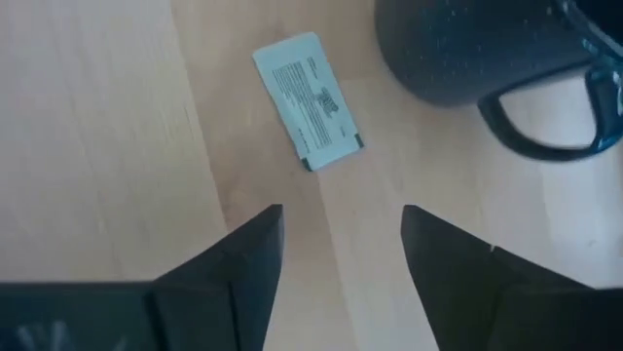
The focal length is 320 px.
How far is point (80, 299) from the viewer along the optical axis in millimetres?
34

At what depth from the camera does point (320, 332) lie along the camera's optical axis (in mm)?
161

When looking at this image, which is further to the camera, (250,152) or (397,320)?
(397,320)

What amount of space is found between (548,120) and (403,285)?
142mm

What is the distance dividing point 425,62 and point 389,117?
0.033 meters

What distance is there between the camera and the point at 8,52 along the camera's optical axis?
0.400 feet

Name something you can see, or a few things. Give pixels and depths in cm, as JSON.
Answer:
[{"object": "black mug", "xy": [467, 49], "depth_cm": 12.5}]

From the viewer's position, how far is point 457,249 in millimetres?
73

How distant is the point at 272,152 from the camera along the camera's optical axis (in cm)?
15.2

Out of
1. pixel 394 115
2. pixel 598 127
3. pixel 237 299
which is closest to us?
pixel 237 299

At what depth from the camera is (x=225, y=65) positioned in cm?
14.5

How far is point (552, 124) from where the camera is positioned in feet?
0.661

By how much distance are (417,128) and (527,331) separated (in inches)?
5.34

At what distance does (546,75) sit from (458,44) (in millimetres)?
35

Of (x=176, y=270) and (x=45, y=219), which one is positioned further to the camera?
(x=45, y=219)

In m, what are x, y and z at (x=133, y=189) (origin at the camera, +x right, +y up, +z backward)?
(-0.077, -0.006, -0.135)

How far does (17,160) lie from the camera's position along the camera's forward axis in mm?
123

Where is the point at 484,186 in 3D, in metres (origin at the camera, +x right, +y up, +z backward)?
(0.103, -0.007, -0.188)
